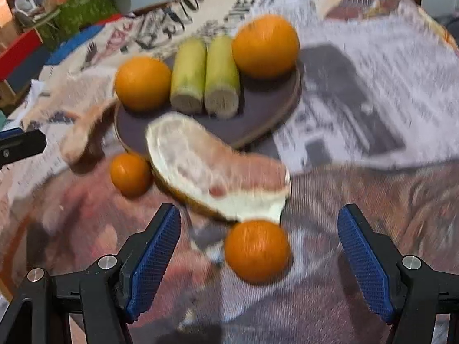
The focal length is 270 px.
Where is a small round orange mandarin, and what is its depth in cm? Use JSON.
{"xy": [258, 250], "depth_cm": 13.4}
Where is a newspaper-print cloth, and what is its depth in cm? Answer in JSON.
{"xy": [387, 98], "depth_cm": 24.2}
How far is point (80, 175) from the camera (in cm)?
22.1
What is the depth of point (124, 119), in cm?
25.7
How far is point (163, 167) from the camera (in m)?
0.18
